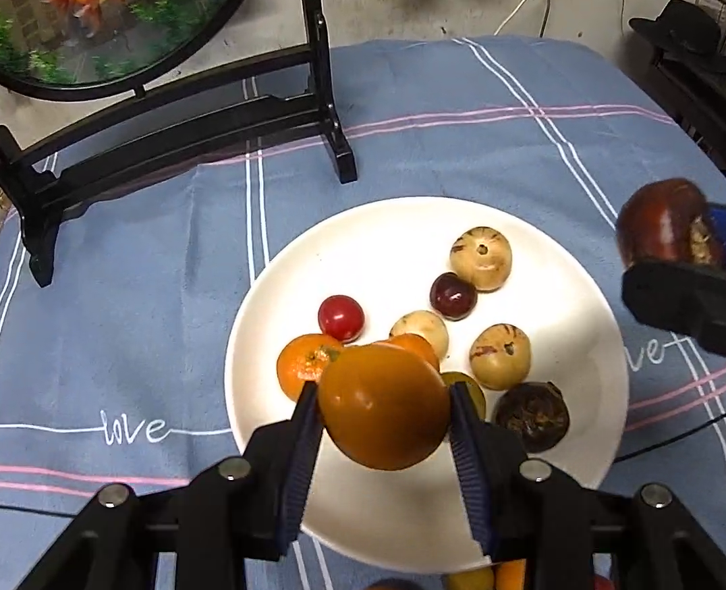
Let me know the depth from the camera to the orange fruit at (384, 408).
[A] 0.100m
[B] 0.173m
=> A
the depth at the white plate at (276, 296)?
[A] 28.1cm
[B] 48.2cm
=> A
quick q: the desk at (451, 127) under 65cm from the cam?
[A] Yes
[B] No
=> A
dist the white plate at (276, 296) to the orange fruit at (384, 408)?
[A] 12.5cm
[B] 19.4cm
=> B
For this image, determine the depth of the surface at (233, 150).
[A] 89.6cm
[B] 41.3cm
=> B
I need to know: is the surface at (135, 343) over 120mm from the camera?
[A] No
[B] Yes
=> B
